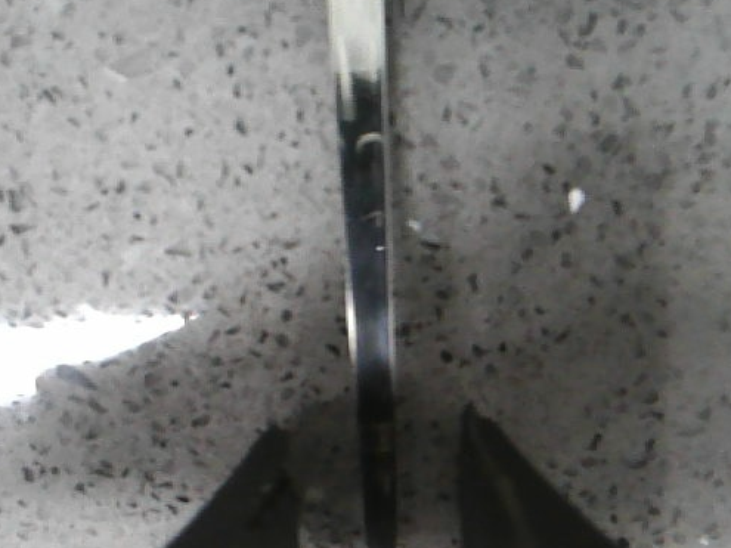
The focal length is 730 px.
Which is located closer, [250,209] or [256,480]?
[256,480]

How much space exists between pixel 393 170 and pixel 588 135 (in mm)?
32

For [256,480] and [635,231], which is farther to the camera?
[635,231]

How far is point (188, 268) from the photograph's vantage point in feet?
0.384

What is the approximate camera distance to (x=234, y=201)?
0.116 meters

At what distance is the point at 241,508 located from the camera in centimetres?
8.7

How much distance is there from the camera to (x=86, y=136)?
11.2 cm

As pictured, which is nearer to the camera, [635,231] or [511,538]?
[511,538]

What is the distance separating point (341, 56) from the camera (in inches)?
4.43

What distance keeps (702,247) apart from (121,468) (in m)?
0.104

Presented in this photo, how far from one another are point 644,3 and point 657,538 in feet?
0.302

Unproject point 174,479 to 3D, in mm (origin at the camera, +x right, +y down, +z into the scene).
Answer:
(-32, 35, 123)

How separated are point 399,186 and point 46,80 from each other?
0.056 m

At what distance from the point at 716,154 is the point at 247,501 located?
91mm

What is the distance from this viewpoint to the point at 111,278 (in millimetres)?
116

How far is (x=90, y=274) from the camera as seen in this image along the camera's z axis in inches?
4.57

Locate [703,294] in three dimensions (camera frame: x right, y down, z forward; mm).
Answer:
(57, 4, 124)

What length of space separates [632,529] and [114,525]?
3.59 inches

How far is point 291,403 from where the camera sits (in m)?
0.122

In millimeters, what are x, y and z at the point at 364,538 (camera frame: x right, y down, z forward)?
(0, 46, 128)

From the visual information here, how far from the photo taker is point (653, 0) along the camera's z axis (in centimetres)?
11.5
